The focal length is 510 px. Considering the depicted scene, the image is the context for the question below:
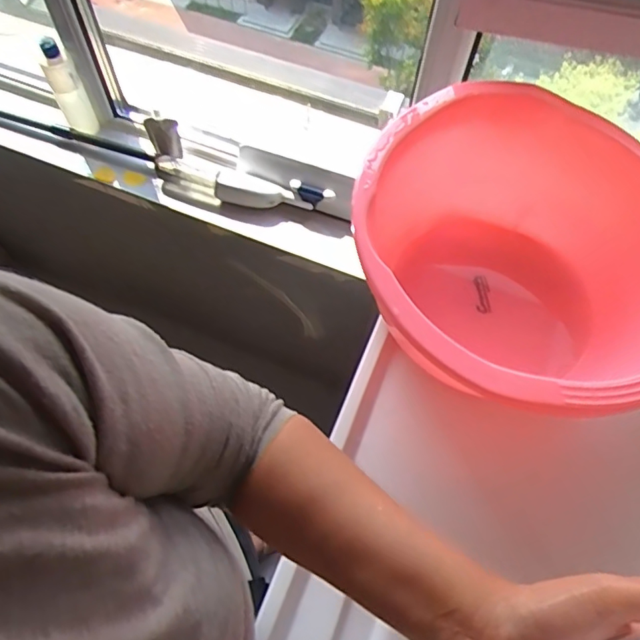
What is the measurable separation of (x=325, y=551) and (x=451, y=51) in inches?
27.42

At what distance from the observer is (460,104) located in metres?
0.55

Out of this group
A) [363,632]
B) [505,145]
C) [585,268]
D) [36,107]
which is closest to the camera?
[363,632]

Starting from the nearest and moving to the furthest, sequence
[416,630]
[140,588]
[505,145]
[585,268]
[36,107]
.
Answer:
[140,588], [416,630], [505,145], [585,268], [36,107]

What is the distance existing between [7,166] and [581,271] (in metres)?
1.27

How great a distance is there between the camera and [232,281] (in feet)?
4.05

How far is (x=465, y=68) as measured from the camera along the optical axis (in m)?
0.76

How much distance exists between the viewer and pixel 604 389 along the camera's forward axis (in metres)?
0.42

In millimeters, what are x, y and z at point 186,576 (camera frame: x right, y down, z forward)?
(-74, 143, 283)

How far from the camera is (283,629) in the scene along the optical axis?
18.67 inches

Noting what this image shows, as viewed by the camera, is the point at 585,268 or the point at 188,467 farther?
the point at 585,268

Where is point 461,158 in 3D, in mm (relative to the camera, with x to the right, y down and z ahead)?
(165, -188, 593)

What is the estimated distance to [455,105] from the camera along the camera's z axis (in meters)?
0.55

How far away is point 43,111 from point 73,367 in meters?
1.21

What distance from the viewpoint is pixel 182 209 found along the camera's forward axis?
1.10 m

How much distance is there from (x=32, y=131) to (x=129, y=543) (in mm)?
1249

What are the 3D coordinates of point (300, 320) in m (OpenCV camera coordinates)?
(-0.049, 0.001, 1.302)

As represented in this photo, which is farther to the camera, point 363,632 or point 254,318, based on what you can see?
point 254,318

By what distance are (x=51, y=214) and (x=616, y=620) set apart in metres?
1.40

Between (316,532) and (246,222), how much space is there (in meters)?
0.85

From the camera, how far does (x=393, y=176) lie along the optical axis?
584 millimetres

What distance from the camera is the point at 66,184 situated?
3.939 feet

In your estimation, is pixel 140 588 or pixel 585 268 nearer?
pixel 140 588
